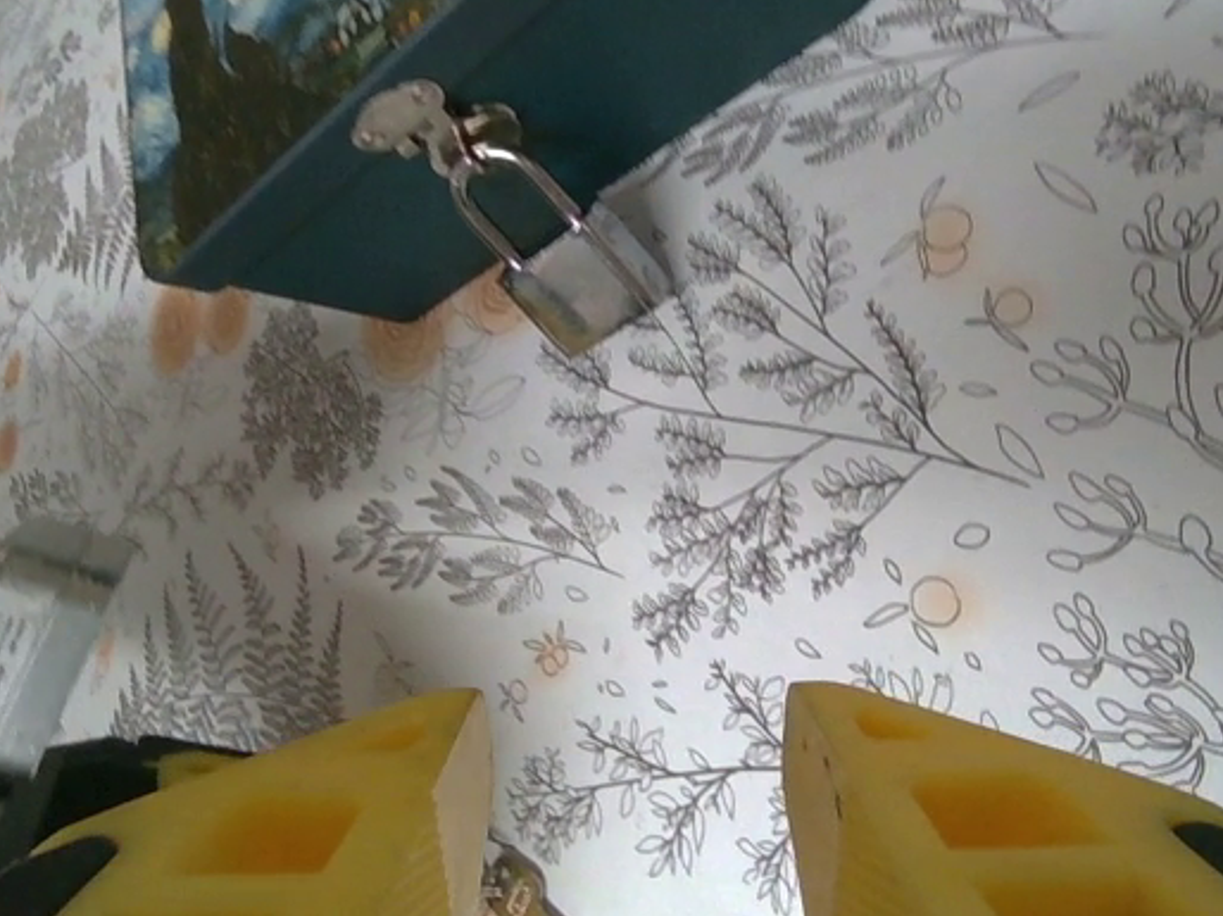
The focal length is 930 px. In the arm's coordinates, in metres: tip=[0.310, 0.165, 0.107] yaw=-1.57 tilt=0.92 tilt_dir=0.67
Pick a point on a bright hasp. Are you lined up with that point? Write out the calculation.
Bright hasp: at (417, 124)
Going straight down, the gripper lands at: (967, 665)
Gap right in the image ≈ -0.076 m
Gap up in the image ≈ 0.106 m
Image right, in the arm's axes = (cos(yaw), sin(yaw)) = (cos(-1.57), sin(-1.57)) = (0.001, -1.000)
Image up, in the arm's axes = (-sin(yaw), cos(yaw)) = (1.000, 0.001)
Move = gap right × image right + gap up × image up = -0.076 × (0.001, -1.000) + 0.106 × (1.000, 0.001) = (0.106, 0.076) m
New position = tip + move = (0.310, 0.165) + (0.106, 0.076) = (0.416, 0.241) m
Length of the move = √(0.106² + 0.076²) = 0.130 m
Lined up (within 0.02 m)? 0.130 ≥ 0.02, so no
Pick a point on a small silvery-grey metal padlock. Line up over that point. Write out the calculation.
Small silvery-grey metal padlock: at (576, 279)
Going straight down, the gripper lands at: (967, 665)
Gap right in the image ≈ -0.068 m
Gap up in the image ≈ 0.081 m
Image right, in the arm's axes = (cos(yaw), sin(yaw)) = (cos(-1.57), sin(-1.57)) = (0.001, -1.000)
Image up, in the arm's axes = (-sin(yaw), cos(yaw)) = (1.000, 0.001)
Move = gap right × image right + gap up × image up = -0.068 × (0.001, -1.000) + 0.081 × (1.000, 0.001) = (0.081, 0.068) m
New position = tip + move = (0.310, 0.165) + (0.081, 0.068) = (0.391, 0.233) m
Length of the move = √(0.081² + 0.068²) = 0.106 m
Lined up already (within 0.02 m)? 0.106 ≥ 0.02, so no
